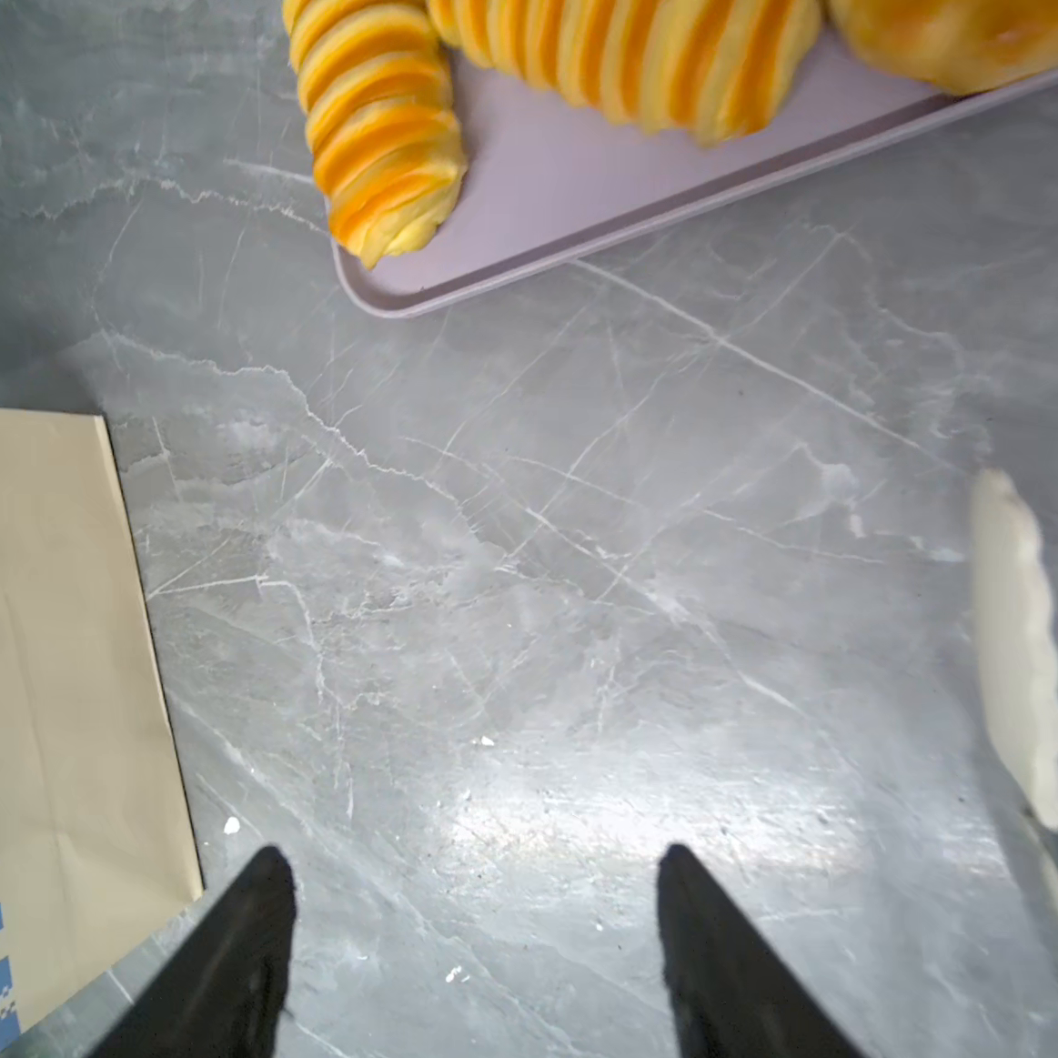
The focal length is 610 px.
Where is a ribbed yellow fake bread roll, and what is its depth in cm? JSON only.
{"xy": [363, 47], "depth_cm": 24.3}
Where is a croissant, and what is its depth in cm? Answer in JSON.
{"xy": [690, 65], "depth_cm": 19.9}
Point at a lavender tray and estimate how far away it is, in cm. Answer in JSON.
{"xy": [575, 184], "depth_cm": 24.8}
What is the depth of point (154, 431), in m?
0.361
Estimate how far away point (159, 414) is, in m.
0.359
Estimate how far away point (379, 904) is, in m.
0.314
